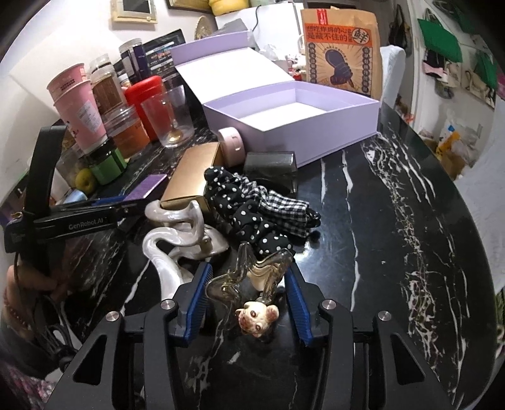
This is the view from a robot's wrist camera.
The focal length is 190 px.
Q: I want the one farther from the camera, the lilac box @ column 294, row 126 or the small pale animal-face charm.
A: I think the lilac box.
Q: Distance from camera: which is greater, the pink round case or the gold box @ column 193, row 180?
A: I'd go with the pink round case.
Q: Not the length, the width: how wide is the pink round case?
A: It's about 2.7 centimetres across.
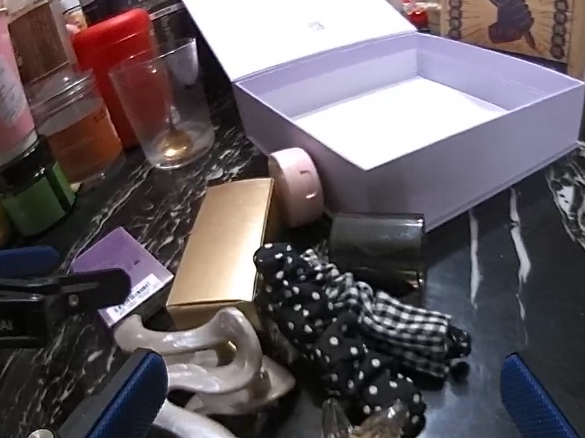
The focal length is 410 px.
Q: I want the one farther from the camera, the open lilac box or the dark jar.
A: I think the open lilac box.
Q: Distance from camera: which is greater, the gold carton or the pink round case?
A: I'd go with the pink round case.
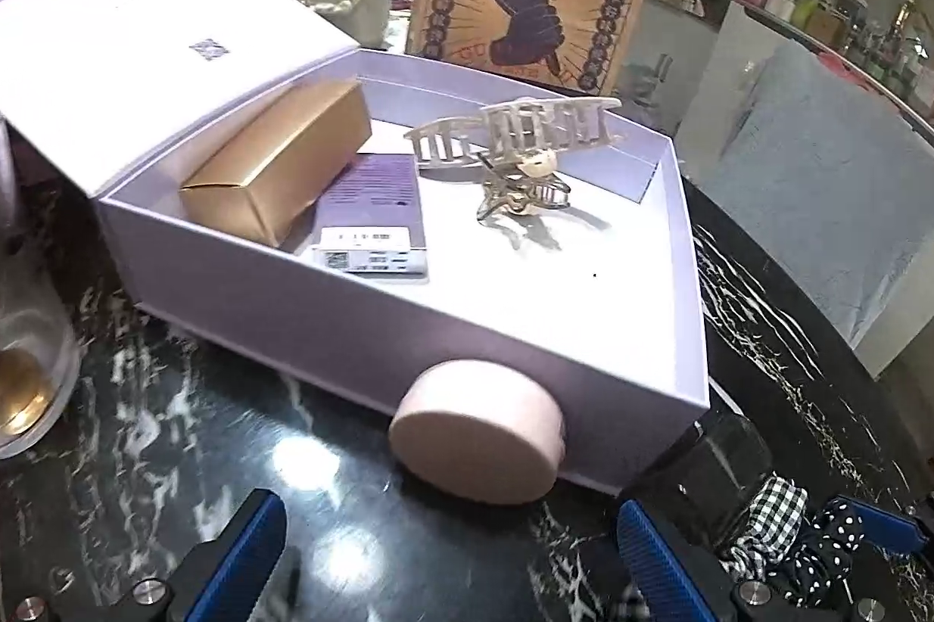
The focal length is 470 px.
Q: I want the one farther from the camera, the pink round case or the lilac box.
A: I think the lilac box.
